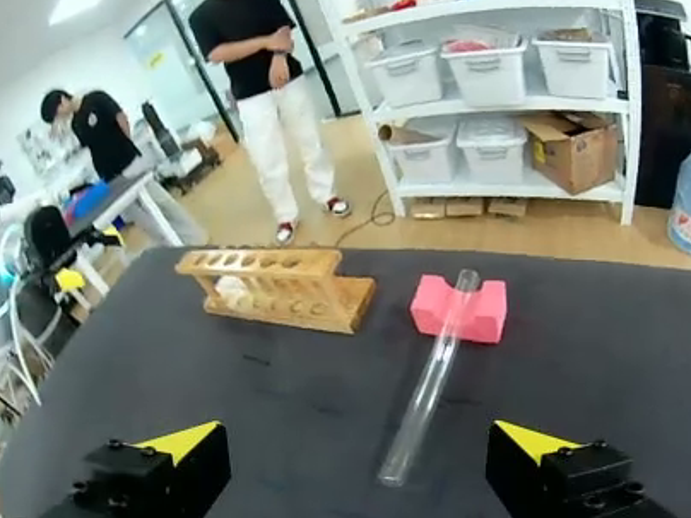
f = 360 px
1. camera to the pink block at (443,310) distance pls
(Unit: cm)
31.3 centimeters.
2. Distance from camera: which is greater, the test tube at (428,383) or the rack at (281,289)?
The rack.
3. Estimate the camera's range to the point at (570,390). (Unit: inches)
9.3 inches.
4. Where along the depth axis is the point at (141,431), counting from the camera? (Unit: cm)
35.4 centimeters.
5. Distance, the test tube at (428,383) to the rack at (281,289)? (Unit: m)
0.221 meters.
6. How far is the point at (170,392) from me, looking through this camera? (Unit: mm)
390 millimeters.
